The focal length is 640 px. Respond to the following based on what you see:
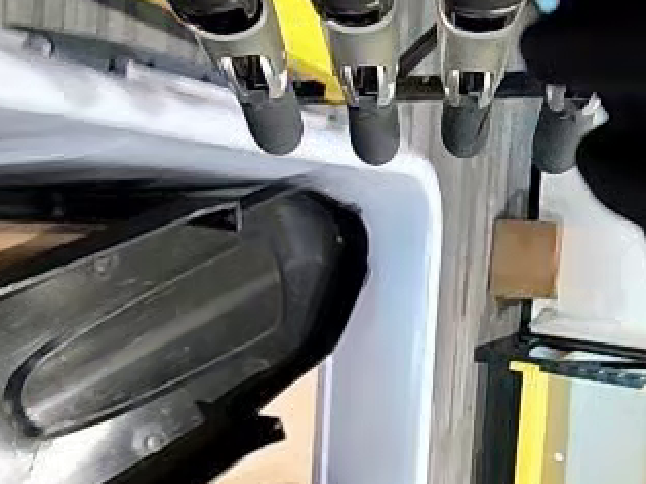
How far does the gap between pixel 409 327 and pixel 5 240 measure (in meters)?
0.250

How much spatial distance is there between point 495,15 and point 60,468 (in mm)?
259

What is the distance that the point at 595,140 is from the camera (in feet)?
0.218

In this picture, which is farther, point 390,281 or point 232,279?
point 390,281

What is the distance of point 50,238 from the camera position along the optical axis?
301mm

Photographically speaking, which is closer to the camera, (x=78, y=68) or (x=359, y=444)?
(x=78, y=68)

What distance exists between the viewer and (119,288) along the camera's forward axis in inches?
12.44

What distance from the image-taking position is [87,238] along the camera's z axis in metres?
0.293

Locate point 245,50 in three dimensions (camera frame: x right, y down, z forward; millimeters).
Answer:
(-16, -40, 143)

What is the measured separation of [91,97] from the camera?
0.750ft

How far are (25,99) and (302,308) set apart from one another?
0.762 feet

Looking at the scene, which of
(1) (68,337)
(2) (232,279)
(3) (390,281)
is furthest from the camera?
(3) (390,281)

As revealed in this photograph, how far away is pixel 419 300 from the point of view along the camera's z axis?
1.434 ft

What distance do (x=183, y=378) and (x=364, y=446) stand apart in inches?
6.31

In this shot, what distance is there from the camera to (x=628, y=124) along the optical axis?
6.0 cm

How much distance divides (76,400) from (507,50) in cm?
24.2

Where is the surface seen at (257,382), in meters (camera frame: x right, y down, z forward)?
(-0.038, 0.082, 0.377)

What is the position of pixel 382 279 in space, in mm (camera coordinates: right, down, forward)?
(42, 27, 446)

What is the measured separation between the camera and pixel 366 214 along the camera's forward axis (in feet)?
1.466

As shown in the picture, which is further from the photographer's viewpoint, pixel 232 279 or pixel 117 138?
pixel 232 279

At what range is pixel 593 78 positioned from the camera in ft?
0.200

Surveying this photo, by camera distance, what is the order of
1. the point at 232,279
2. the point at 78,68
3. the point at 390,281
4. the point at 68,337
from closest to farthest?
the point at 78,68 → the point at 68,337 → the point at 232,279 → the point at 390,281

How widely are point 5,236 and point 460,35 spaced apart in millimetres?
219
